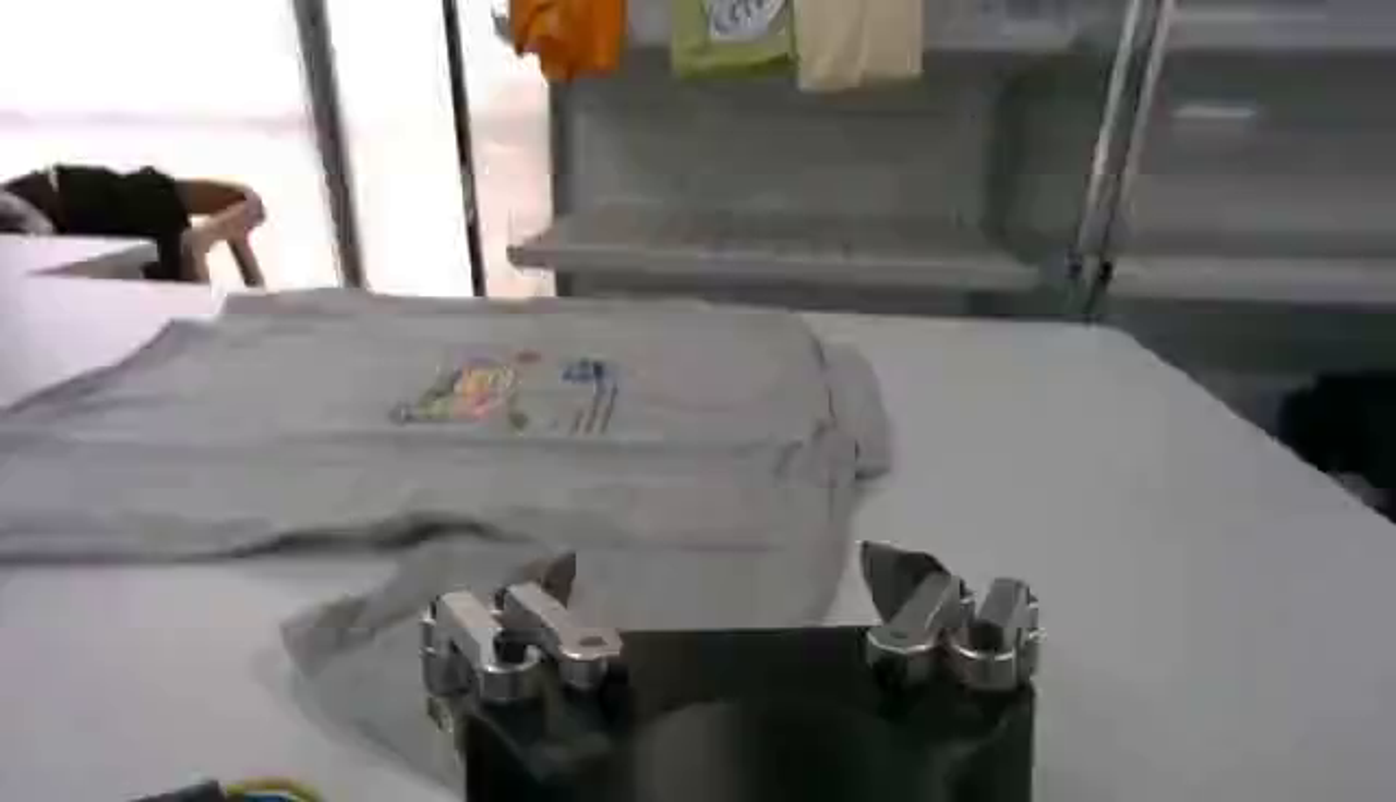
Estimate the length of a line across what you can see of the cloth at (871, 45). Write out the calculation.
Physical size: about 18.5 cm
Edge pixels: (797, 45), (921, 45)
Size in the image = 921 - 797 = 124 px
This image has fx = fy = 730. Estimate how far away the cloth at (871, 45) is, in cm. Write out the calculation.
Depth = focal length * physical size / size in the image = 730 * 18.5 / 124 = 108.9 cm
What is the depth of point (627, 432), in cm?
47.1
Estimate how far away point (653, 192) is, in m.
1.566
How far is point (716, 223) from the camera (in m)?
1.449
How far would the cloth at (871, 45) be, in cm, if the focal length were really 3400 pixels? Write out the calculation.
Depth = focal length * physical size / size in the image = 3400 * 18.5 / 124 = 507.3 cm
